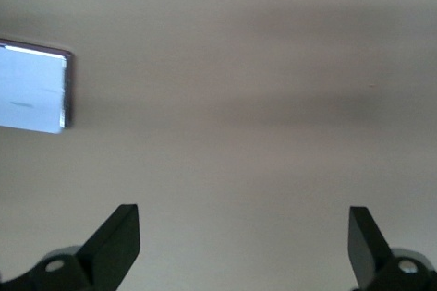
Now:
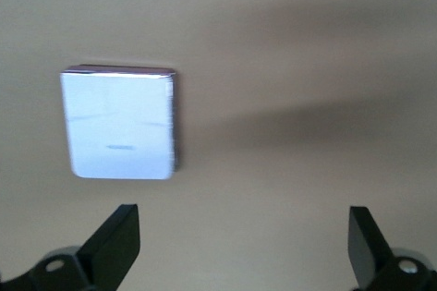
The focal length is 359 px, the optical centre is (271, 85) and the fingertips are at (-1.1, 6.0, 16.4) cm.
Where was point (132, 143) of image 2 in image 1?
[32, 103]
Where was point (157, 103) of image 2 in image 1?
[54, 75]
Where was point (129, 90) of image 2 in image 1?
[32, 62]
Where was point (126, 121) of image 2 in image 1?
[28, 85]
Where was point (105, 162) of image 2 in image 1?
[9, 114]
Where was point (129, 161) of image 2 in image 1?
[29, 116]
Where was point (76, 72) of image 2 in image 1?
out of view
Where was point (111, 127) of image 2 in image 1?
[16, 89]
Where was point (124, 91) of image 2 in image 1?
[28, 63]
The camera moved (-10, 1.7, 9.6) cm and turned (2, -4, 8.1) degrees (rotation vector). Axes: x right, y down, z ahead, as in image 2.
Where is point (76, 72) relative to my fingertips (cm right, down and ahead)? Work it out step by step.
Match in image 1: out of view, so can't triangulate
Depth by eye ≈ 24.6 cm
Right of the camera = (x − centre x) × depth / focal length = (76 − 271) × 24.6 / 359 = -13.4 cm
Down from the camera = (y − centre y) × depth / focal length = (72 − 85) × 24.6 / 359 = -0.9 cm
Offset = (right, down, depth) − fingertips = (-13.4, -0.9, 24.6) − (-1.1, 6.0, 16.4) = (-12.3, -6.9, 8.2) cm
Between the fingers? no
